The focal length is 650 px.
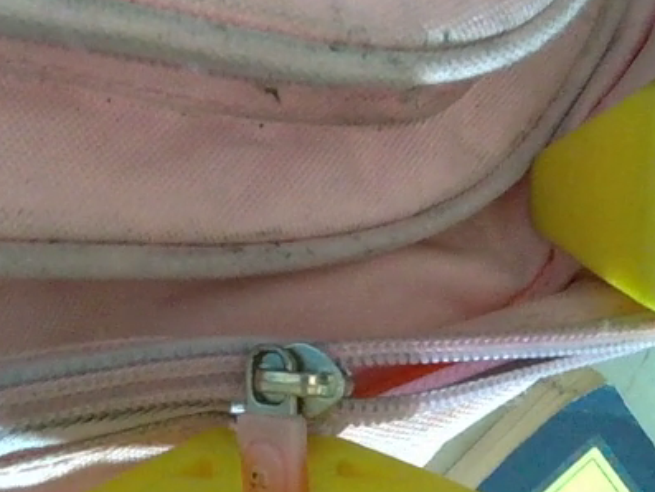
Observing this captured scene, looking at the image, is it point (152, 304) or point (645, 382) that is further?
point (645, 382)

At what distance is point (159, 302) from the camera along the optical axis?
0.11 metres

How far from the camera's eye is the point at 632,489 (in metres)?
0.18

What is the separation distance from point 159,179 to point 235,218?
0.01 m

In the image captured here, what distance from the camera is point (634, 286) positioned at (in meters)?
0.10

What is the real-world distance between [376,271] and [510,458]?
0.245 ft

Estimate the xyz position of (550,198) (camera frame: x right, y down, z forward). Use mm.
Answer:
(42, -9, 128)

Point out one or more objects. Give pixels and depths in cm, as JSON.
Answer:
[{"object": "slider", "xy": [292, 378], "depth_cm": 9.5}]

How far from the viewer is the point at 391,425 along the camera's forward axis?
115 millimetres

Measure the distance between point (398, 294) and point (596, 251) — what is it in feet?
0.12

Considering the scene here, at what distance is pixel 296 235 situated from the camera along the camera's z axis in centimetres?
11.4

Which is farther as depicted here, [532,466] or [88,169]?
[532,466]

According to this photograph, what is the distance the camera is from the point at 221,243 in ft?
0.36

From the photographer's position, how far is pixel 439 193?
126 millimetres

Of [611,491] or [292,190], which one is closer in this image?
[292,190]

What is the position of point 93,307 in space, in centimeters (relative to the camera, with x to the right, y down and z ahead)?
(-3.9, 1.0, 10.6)

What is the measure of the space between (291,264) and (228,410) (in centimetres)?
2.6

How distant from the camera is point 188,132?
0.348 feet
